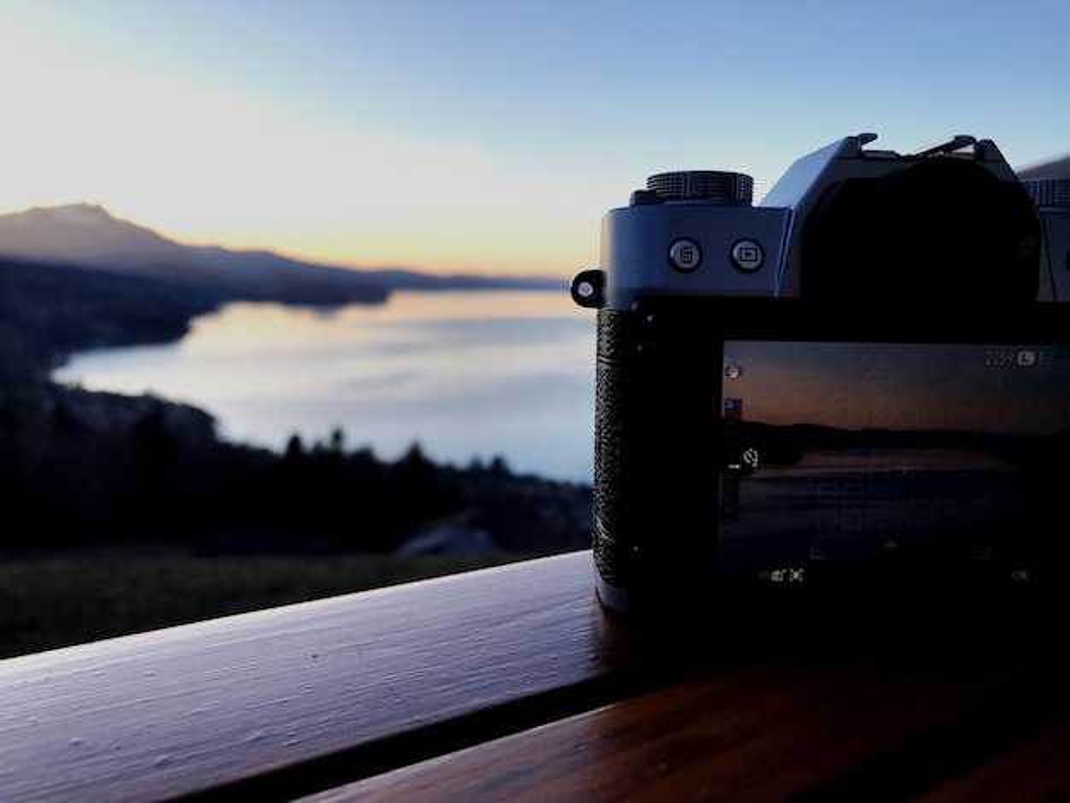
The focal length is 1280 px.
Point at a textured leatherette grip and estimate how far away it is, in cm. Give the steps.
Pixel: (614, 446)
Opposite edges: (614, 313), (614, 583)
Size in pixels = 583 - 313 = 270 px
Real size ≈ 4.7 cm
Distance = focal length * real size / size in pixels = 1280 * 4.7 / 270 = 22.3 cm
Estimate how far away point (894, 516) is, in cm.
21.6
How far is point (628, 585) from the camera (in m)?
0.221
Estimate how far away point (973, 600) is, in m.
0.220
